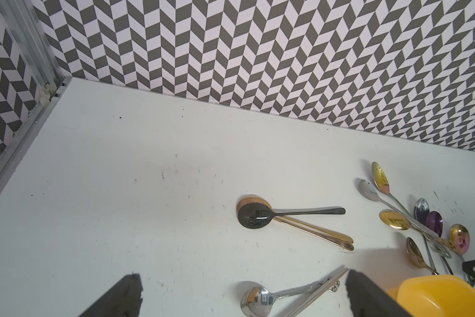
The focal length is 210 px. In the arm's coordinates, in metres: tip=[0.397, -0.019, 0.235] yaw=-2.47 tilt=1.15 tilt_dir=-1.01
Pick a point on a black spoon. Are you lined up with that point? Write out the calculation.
Black spoon: pixel (256, 215)
Where the gripper would land if lowered vertically: (186, 314)
Offset right in the image ≈ 0.096 m
Offset up in the image ≈ 0.124 m
Image right, in the arm's axes = (cos(yaw), sin(yaw)) = (cos(-2.47), sin(-2.47)) = (-0.783, -0.622)
Image up, in the arm's axes = (-sin(yaw), cos(yaw)) = (0.622, -0.783)
Move = offset right · image right + offset up · image up = 0.096 · (-0.783, -0.622) + 0.124 · (0.622, -0.783) = (0.002, -0.157) m
Goal = tip + move = (0.397, -0.019) + (0.002, -0.157) = (0.399, -0.176) m
Length of the move = √(0.002² + (-0.157)²) = 0.157 m
Lined up (within 0.02 m)? 0.157 ≥ 0.02, so no
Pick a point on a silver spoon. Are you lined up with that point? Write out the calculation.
Silver spoon: pixel (258, 300)
Where the gripper would land if lowered vertically: (186, 314)
Offset right in the image ≈ 0.089 m
Offset up in the image ≈ 0.014 m
Image right, in the arm's axes = (cos(yaw), sin(yaw)) = (cos(-2.47), sin(-2.47)) = (-0.783, -0.622)
Image up, in the arm's axes = (-sin(yaw), cos(yaw)) = (0.622, -0.783)
Move = offset right · image right + offset up · image up = 0.089 · (-0.783, -0.622) + 0.014 · (0.622, -0.783) = (-0.061, -0.066) m
Goal = tip + move = (0.397, -0.019) + (-0.061, -0.066) = (0.336, -0.085) m
Length of the move = √((-0.061)² + (-0.066)²) = 0.090 m
Lined up (within 0.02 m)? 0.090 ≥ 0.02, so no
